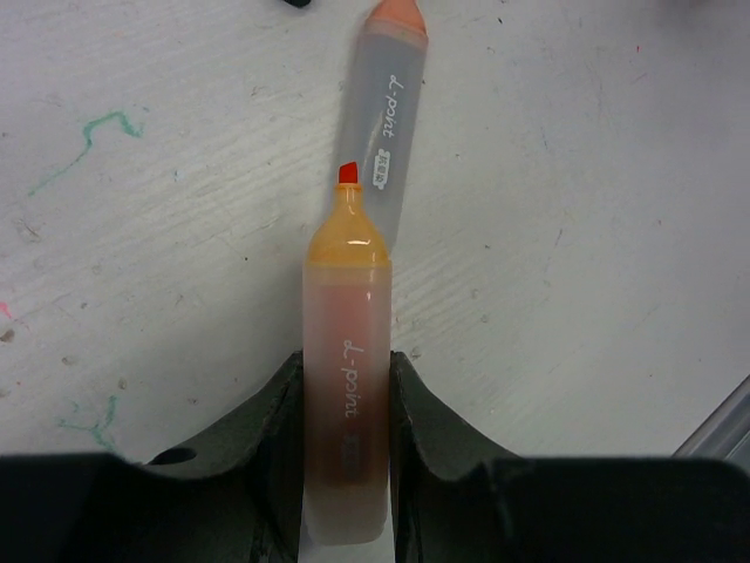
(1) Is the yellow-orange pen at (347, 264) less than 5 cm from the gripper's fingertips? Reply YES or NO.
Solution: YES
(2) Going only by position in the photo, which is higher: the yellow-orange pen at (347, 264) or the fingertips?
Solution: the yellow-orange pen at (347, 264)
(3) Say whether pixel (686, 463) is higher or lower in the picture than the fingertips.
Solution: lower
